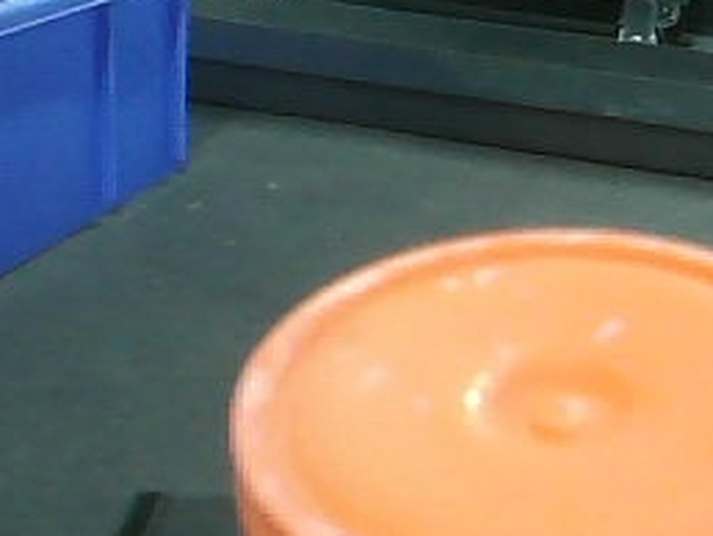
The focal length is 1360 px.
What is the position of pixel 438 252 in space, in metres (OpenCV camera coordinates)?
(0.006, -0.001, 0.108)

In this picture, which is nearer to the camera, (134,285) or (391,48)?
(134,285)

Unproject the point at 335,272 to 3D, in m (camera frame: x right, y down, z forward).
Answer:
(-0.013, 0.002, 0.922)

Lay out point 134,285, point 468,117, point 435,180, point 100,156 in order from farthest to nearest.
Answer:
point 468,117
point 435,180
point 100,156
point 134,285

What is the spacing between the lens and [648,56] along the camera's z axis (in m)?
1.230

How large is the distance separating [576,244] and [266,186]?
0.969 meters

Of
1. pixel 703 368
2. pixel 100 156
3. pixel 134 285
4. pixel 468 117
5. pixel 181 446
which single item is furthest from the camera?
pixel 468 117

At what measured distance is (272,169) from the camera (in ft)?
3.623

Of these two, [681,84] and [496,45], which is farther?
[496,45]

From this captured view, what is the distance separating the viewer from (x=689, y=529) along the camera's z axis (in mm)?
81

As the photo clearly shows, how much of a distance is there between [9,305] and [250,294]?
0.463 ft

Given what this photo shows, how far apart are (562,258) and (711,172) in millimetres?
1043

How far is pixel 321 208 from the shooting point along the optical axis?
1030mm

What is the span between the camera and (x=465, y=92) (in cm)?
116.8

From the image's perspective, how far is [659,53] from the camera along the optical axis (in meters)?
1.232

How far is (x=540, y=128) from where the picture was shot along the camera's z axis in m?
1.153

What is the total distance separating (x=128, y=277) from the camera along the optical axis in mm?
906

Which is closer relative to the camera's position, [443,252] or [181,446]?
[443,252]

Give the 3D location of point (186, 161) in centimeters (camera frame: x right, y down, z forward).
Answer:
(-13.4, -8.6, 111.8)

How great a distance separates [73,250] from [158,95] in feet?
0.502

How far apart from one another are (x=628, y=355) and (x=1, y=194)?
814mm

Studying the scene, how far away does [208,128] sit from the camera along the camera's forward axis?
3.954 ft

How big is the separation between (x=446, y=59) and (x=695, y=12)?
2.961 feet
